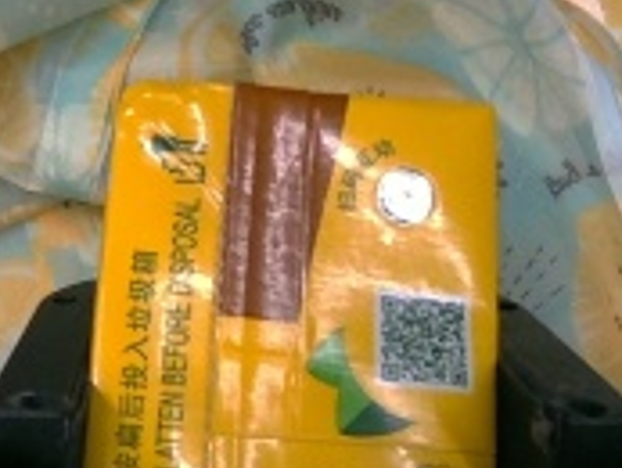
Question: The yellow drink carton at [300, 390] is how far from the camera?
(A) 1.0 inches
(B) 1.7 inches
(C) 5.0 inches
(D) 3.0 inches
Answer: (D) 3.0 inches

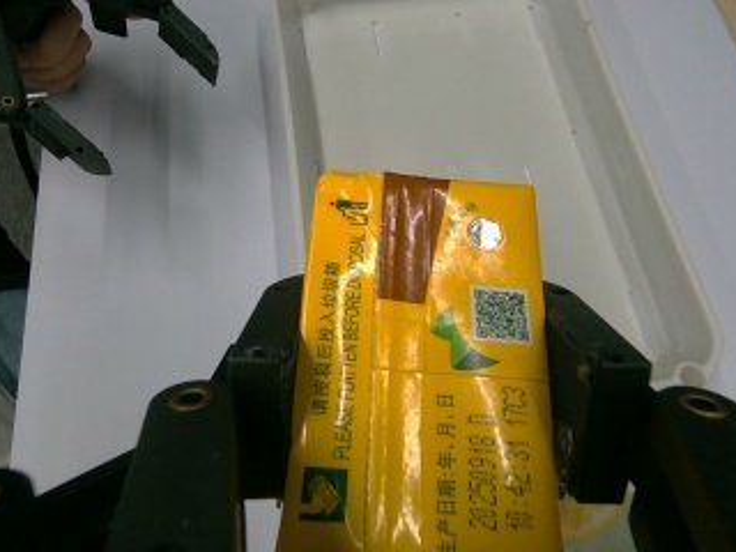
Question: The carton at [419, 346] is how far from the camera?
(A) 4.9 inches
(B) 3.0 inches
Answer: (B) 3.0 inches

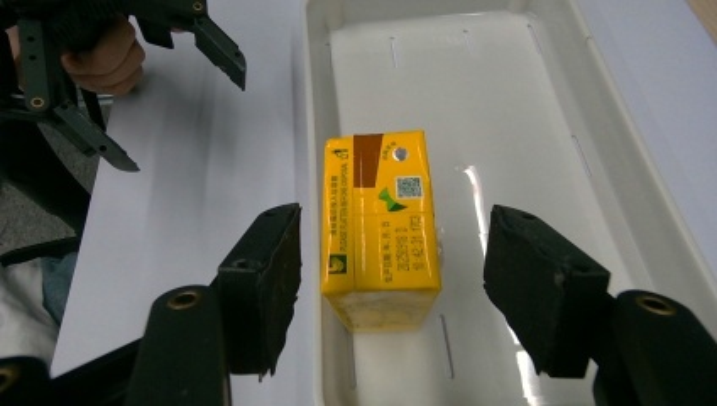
Question: The yellow drink carton at [381, 229] is how far from the camera?
(A) 5.1 inches
(B) 3.5 inches
(C) 1.6 inches
(D) 2.4 inches
Answer: (A) 5.1 inches

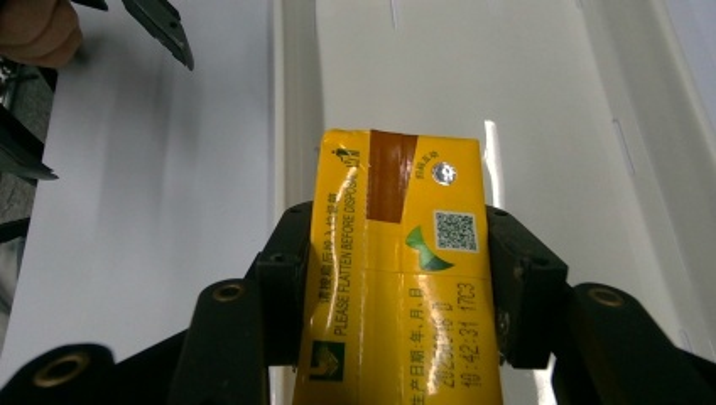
Question: The carton at [397, 253] is how far from the camera?
(A) 1.7 inches
(B) 5.3 inches
(C) 3.0 inches
Answer: (C) 3.0 inches

